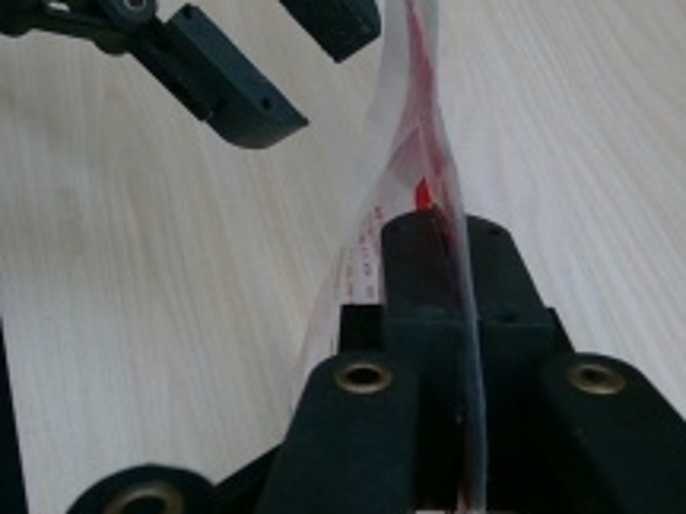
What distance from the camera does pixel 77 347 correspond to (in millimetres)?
317

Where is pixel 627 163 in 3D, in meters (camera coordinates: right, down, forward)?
(0.152, -0.050, 0.357)

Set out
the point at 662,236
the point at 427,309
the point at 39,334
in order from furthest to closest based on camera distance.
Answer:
the point at 662,236 → the point at 39,334 → the point at 427,309

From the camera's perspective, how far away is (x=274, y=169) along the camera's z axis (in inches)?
13.79

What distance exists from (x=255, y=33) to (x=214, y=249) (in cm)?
12.9

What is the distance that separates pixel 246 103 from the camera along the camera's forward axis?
166 millimetres

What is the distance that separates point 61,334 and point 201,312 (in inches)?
2.45

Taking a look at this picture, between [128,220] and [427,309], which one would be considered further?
[128,220]

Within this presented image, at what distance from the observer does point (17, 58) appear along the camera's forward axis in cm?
37.0

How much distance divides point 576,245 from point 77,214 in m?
0.245

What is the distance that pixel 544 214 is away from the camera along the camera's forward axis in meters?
0.346

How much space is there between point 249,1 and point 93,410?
9.15 inches

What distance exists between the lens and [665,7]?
396mm

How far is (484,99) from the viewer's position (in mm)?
369

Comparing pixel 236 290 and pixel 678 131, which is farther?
pixel 678 131

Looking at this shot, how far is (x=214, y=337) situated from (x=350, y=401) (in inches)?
10.21

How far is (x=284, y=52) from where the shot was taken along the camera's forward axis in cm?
37.6

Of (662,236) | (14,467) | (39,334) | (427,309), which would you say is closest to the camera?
(427,309)

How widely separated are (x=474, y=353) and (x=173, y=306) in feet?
0.868

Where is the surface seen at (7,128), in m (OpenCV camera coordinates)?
(-0.169, -0.065, 0.354)

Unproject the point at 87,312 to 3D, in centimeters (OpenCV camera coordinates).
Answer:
(-11.6, 2.5, 32.2)

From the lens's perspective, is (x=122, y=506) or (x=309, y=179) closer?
(x=122, y=506)

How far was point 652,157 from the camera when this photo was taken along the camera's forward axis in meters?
0.359
